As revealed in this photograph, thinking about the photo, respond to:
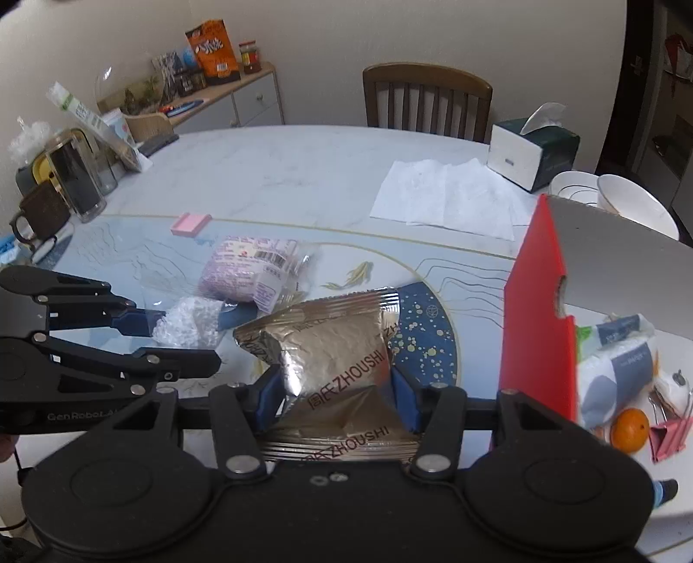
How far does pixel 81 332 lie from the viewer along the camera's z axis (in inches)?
11.14

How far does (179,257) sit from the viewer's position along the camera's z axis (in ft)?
1.126

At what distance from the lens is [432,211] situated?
13.80 inches

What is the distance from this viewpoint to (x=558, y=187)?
0.987 ft

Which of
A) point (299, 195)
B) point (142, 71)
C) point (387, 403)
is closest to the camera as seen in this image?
point (387, 403)

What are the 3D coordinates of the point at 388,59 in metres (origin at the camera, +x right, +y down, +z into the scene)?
(0.169, -0.817, 0.890)

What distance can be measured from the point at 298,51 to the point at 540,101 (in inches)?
35.00

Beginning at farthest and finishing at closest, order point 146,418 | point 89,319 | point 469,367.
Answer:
point 469,367 > point 89,319 > point 146,418

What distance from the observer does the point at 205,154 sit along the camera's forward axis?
53.5 centimetres

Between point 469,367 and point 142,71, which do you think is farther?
point 142,71

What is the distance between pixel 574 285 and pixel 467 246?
119 mm

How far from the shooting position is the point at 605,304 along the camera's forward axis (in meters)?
0.231

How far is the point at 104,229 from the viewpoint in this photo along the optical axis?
1.370 feet

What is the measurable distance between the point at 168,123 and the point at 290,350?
79.5 centimetres

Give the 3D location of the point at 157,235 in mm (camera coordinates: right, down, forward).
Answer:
(-245, -82, 380)

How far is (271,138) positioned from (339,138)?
0.132m

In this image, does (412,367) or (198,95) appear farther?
(198,95)

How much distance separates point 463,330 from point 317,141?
0.411m

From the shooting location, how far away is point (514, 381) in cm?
18.3

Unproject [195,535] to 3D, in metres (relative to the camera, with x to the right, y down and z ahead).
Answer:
(-0.023, 0.038, 0.037)

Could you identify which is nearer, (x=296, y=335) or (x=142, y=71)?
(x=296, y=335)

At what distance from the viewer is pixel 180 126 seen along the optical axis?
676 mm

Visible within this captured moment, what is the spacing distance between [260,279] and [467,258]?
0.653ft
